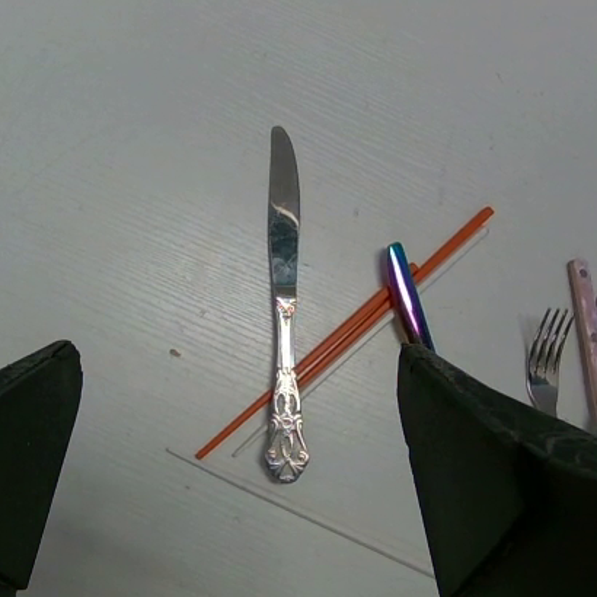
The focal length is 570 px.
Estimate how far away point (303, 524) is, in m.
0.344
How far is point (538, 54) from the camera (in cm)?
44.0
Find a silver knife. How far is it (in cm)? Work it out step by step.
Position in the image: (283, 302)
Opposite edges: (287, 133), (287, 482)
Size in the image = 482 − 133 = 349 px
Actual size ≈ 22.6 cm
Distance = focal length × actual size / size in the image = 570 × 22.6 / 349 = 36.9 cm
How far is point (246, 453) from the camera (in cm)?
34.5
